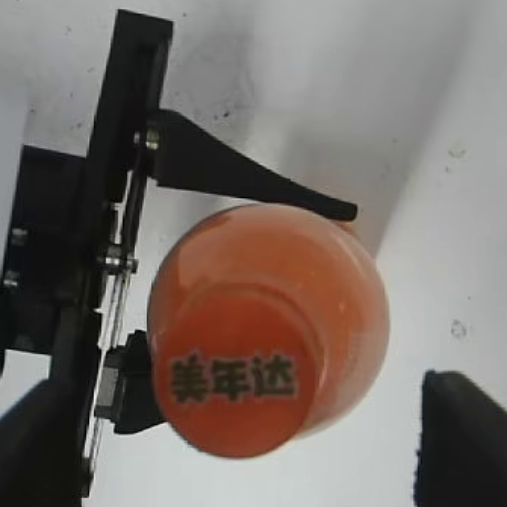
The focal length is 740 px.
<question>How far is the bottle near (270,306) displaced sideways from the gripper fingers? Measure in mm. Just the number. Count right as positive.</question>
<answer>4</answer>
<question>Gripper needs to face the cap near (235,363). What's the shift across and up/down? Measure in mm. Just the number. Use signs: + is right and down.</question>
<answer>[-2, -7]</answer>
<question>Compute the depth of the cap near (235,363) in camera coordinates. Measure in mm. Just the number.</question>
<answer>128</answer>
